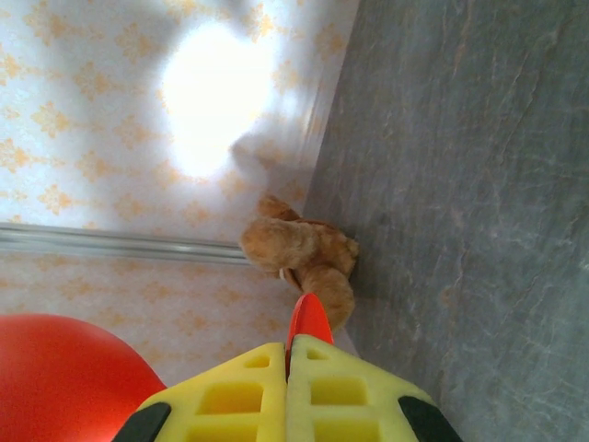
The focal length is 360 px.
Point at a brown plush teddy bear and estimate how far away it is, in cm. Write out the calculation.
Pixel: (307, 252)
Opposite edges: (259, 215), (352, 292)
Size in pixels = √((352 − 259)² + (292 − 215)²) = 121 px
Physical size ≈ 14.3 cm
Depth = focal length × physical size ÷ size in pixels = 360 × 14.3 ÷ 121 = 42.5 cm
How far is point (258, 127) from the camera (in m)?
0.667
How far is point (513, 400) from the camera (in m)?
0.265
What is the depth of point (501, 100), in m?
0.303
